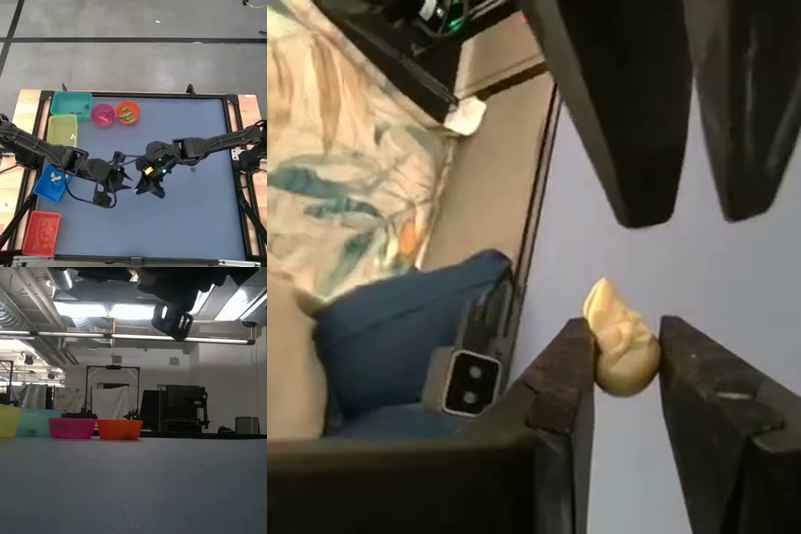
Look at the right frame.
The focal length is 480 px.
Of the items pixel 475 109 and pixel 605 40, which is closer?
pixel 605 40

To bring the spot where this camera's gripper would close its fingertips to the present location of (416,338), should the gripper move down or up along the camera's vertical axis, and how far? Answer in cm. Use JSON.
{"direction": "down", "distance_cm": 7.8}

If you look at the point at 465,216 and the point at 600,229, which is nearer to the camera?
the point at 600,229

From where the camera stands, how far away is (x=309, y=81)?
5.435 ft

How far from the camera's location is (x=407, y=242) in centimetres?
196.5

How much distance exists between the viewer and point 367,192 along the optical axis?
1.848m

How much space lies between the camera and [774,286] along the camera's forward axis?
25.4 centimetres

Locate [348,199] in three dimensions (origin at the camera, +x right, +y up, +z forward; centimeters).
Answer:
(-66.8, 24.5, 181.1)

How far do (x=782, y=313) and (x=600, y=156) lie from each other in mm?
201

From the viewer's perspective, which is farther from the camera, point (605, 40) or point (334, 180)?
point (334, 180)

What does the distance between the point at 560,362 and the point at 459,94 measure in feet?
7.343

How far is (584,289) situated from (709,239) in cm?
9.8

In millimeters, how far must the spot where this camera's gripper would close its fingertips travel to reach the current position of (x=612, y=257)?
239

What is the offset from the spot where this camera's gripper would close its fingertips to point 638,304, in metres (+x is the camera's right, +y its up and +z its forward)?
(0.048, -0.007, 0.206)

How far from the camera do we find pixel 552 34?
0.293 feet

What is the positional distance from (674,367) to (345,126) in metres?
1.872

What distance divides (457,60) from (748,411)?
237.7 centimetres

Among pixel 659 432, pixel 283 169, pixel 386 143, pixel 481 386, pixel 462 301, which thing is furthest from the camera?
pixel 386 143

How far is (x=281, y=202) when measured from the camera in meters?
1.693

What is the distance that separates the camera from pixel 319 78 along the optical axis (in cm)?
167.4

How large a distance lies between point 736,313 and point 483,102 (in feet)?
6.549

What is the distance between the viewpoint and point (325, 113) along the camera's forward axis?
1708 mm

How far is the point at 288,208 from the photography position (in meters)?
1.708

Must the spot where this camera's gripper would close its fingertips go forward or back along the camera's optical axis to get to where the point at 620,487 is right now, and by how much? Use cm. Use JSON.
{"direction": "forward", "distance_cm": 17.2}

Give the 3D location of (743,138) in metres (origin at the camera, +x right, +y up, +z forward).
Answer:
(0.029, 0.017, 0.063)

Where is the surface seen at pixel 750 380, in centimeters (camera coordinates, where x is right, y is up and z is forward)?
(3.3, -1.7, 7.1)

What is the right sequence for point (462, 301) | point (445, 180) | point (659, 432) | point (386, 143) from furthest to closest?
point (445, 180) > point (386, 143) > point (462, 301) > point (659, 432)
